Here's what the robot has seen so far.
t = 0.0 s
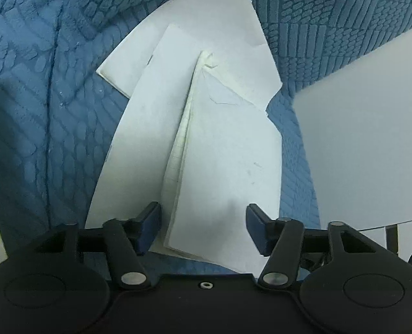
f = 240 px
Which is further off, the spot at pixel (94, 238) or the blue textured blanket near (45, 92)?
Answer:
The blue textured blanket near (45, 92)
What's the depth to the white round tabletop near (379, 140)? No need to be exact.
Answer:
0.35 meters
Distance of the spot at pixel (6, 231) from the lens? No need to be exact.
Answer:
0.10 meters
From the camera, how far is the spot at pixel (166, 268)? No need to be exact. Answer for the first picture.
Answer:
0.18 meters
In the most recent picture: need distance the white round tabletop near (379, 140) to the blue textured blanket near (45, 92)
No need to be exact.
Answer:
0.48 meters
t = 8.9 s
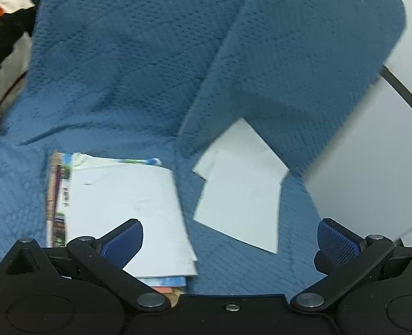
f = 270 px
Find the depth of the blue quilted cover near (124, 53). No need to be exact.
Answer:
0.47 meters
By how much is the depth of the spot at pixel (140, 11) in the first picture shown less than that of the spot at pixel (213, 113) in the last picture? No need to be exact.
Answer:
0.35 meters
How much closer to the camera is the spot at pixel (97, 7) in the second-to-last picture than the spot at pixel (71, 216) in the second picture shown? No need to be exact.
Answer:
0.20 meters
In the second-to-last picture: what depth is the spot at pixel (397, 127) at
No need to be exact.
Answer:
0.32 meters
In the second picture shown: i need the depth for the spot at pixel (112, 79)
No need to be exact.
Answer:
0.50 meters
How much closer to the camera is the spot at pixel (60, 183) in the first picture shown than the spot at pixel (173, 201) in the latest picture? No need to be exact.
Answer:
0.30 meters
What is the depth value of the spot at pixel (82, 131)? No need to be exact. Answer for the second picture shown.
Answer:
0.50 meters
